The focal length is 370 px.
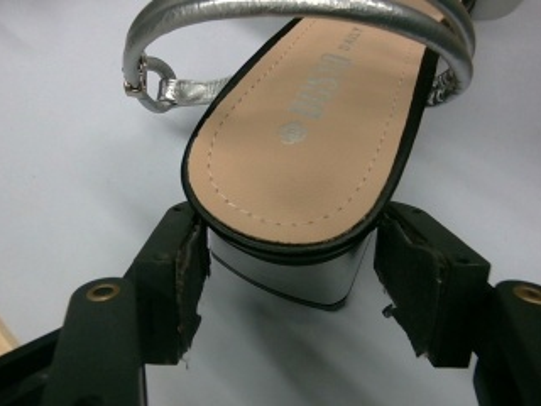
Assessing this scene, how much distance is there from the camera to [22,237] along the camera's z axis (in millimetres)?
136

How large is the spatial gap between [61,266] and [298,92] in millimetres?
104

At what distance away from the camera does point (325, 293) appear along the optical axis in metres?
0.104

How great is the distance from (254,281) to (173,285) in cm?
5.9

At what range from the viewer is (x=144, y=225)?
0.451ft

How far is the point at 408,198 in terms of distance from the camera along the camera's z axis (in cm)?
14.2

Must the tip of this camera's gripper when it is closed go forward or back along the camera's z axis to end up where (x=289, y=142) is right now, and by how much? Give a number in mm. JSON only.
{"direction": "back", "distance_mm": 23}

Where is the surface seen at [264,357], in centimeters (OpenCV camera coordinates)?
(-0.2, 4.9, 11.7)

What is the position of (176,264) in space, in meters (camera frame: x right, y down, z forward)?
(-0.018, 0.012, 0.069)

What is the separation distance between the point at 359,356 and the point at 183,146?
0.341ft

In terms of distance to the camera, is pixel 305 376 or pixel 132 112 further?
pixel 132 112

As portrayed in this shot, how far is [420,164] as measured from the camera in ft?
0.487

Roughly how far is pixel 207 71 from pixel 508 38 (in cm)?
14.6

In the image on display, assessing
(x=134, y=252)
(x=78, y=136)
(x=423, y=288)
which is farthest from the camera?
(x=78, y=136)

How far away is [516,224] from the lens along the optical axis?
0.448 feet

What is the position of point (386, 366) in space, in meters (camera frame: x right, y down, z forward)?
(0.036, 0.051, 0.115)

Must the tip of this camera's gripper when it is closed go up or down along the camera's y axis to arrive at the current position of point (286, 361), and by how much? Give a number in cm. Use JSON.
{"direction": "down", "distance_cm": 4.4}

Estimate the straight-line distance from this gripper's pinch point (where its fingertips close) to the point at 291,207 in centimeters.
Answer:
3.3

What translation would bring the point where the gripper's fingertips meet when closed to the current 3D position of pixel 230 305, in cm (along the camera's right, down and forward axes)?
(-1.9, 2.8, 1.2)

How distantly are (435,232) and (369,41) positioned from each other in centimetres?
6.5

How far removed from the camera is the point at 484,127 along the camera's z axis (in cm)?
15.6

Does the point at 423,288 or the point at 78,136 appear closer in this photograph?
the point at 423,288

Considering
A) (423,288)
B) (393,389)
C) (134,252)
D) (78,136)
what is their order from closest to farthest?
(423,288), (393,389), (134,252), (78,136)

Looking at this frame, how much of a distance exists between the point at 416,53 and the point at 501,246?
0.076 m

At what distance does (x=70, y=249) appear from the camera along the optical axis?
13.4 centimetres

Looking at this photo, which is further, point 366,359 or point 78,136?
point 78,136

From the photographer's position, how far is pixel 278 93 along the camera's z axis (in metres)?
0.098
